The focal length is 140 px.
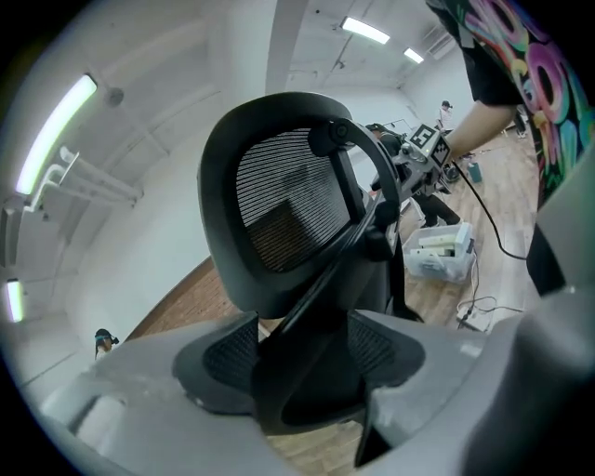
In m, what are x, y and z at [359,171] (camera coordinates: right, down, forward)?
(0.955, -1.112, 2.073)

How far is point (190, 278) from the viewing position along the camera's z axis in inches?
54.79

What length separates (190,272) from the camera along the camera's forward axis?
1.36 metres

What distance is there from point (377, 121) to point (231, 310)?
4.24m

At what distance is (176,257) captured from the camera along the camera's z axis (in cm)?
131.0

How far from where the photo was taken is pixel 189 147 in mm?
1367

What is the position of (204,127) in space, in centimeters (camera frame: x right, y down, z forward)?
(-134.2, -155.5, 141.0)

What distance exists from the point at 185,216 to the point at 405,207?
11.762ft

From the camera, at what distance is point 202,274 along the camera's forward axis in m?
1.47

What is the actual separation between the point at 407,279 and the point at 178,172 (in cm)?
281.8

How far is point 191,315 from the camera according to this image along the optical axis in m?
1.37

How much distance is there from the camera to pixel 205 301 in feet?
4.72

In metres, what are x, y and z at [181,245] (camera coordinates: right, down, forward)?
(-1.391, 0.081, 1.337)

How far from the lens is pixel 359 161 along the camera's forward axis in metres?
2.08

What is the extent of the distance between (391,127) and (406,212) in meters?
1.75

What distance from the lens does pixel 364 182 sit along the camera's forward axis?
2.10 m
